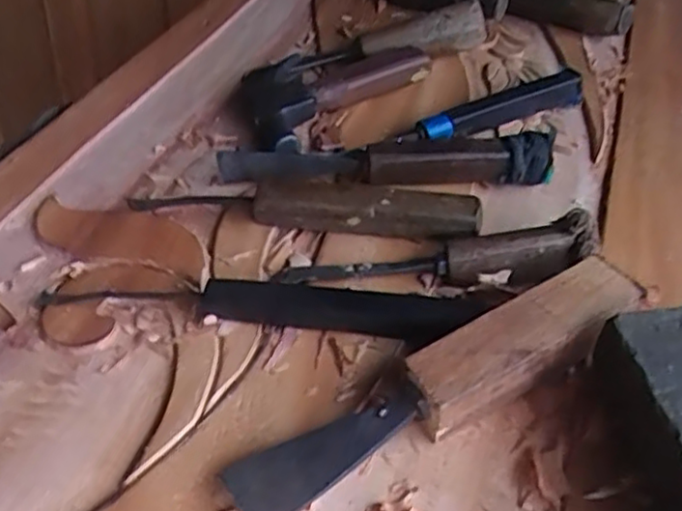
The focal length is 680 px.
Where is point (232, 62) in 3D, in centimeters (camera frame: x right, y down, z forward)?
(-9.5, -16.9, 59.8)

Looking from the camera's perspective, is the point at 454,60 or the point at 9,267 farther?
the point at 454,60

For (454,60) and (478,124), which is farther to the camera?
(454,60)

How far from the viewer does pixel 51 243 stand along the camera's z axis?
1.386 ft

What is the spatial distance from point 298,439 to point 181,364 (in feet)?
0.26

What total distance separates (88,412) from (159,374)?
0.125 ft

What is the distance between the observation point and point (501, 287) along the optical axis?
1.208 ft

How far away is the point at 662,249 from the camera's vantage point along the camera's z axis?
41.3cm

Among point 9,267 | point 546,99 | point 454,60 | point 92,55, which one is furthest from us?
point 92,55

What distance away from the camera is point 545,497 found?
0.985 feet

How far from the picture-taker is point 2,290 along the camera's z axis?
0.40 metres

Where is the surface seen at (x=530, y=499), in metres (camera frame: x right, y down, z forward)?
(0.084, 0.108, 0.301)

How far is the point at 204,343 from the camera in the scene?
1.193 feet

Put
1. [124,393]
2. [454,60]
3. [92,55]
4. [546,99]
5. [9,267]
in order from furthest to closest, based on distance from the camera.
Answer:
1. [92,55]
2. [454,60]
3. [546,99]
4. [9,267]
5. [124,393]

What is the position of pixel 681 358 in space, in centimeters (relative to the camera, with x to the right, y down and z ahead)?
(14.9, 4.5, 29.7)

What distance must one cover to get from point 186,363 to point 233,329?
30 mm

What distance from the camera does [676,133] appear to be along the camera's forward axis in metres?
0.50

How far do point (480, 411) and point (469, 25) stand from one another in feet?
1.14

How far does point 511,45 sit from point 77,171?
0.38 meters

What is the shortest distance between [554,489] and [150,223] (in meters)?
0.28

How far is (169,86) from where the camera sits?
0.56 meters

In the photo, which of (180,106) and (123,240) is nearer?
(123,240)

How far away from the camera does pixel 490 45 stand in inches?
23.40
